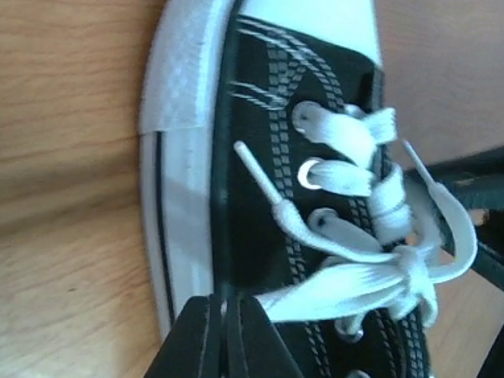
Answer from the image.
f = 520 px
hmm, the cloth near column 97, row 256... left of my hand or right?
I don't see any cloth in this image.
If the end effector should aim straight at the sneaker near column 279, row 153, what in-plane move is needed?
About 15 mm right and 7 mm up.
